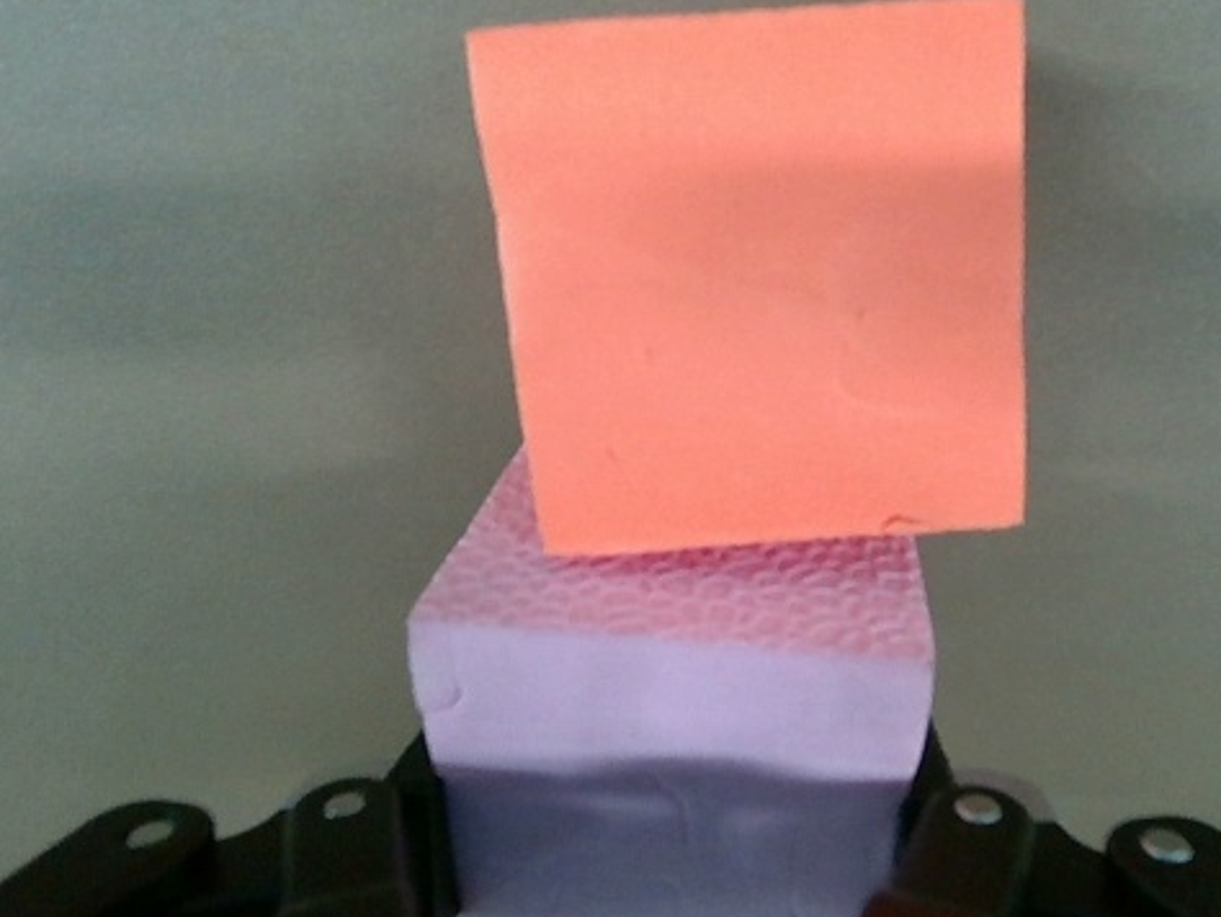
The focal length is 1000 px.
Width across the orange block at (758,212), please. Best guess: 5.6 cm.
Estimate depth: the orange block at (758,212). Maybe 10.6 cm.
